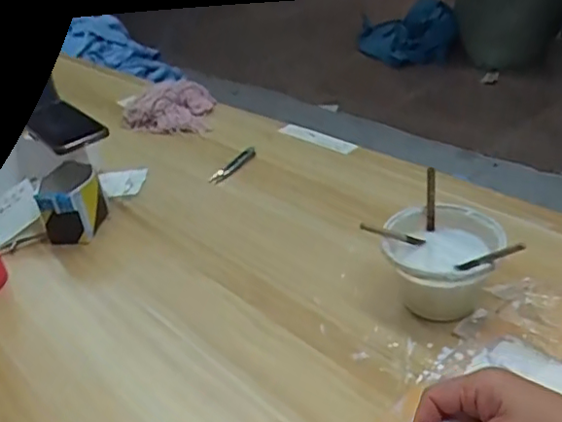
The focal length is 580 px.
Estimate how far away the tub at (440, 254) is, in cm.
56.9
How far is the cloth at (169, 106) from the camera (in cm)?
102.1
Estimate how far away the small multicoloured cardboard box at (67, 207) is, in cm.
74.2
